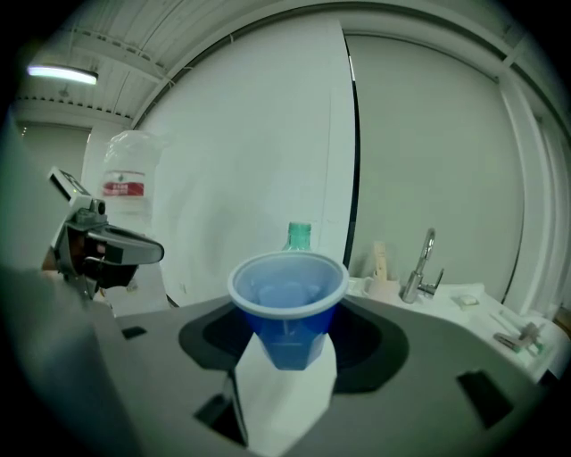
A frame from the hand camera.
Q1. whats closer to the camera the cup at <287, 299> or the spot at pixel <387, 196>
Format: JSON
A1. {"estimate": "cup at <287, 299>"}

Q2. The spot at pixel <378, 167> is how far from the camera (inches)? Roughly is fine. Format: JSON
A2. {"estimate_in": 19}

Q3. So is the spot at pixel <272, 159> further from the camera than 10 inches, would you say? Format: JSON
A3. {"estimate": true}

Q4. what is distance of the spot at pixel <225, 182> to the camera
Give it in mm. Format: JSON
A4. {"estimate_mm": 610}

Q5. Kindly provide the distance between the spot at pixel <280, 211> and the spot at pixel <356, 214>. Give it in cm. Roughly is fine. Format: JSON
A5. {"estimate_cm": 32}

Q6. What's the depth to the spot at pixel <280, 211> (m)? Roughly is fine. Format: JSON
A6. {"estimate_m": 0.52}

